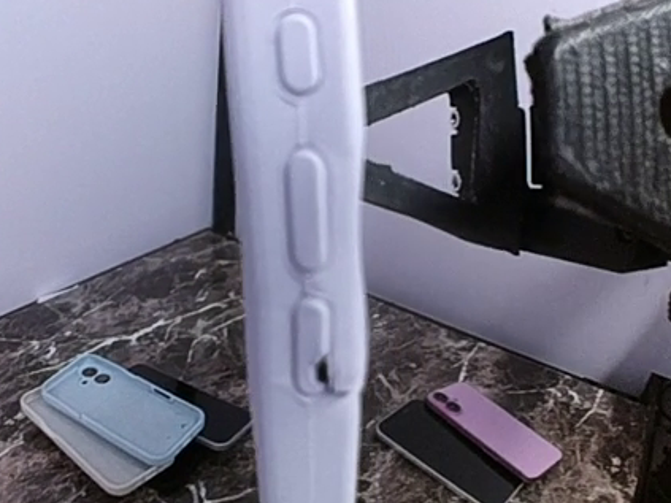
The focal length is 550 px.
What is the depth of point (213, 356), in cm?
59.5
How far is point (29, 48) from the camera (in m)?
0.574
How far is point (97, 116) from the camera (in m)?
0.688
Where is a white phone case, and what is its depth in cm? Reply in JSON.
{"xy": [291, 26], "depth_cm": 4.3}
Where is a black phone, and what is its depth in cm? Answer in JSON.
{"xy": [227, 421], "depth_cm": 48.3}
